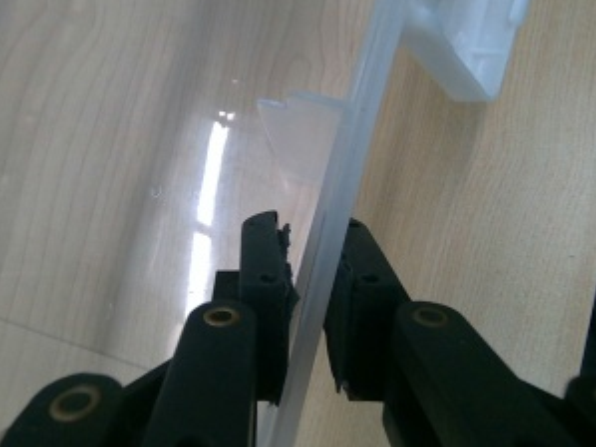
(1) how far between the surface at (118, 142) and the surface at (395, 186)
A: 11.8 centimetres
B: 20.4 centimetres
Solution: A: 11.8 centimetres
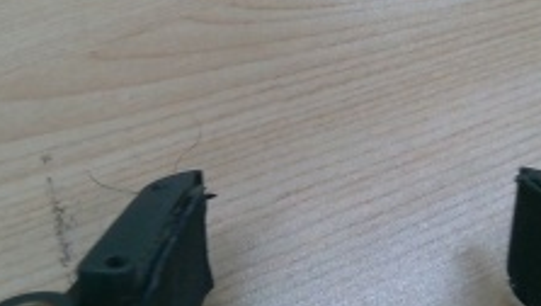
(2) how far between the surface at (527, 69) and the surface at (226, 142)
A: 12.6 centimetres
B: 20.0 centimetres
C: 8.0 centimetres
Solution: C: 8.0 centimetres
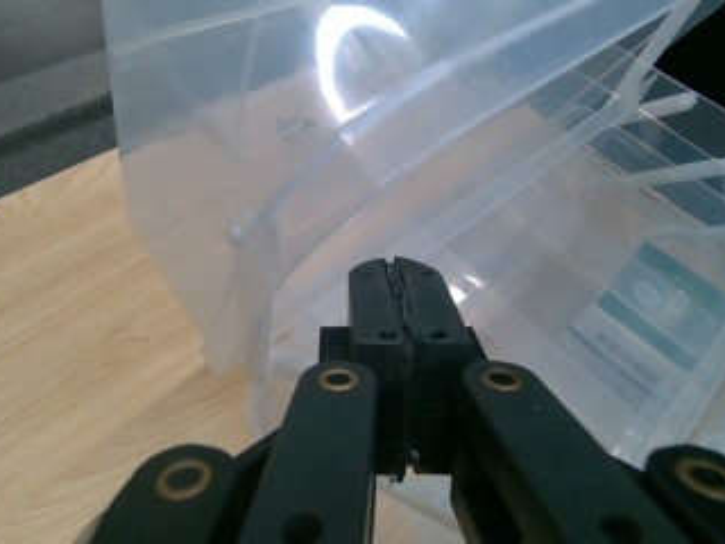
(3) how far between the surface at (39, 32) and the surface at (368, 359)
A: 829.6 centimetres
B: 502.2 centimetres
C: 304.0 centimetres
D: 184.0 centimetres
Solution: D: 184.0 centimetres
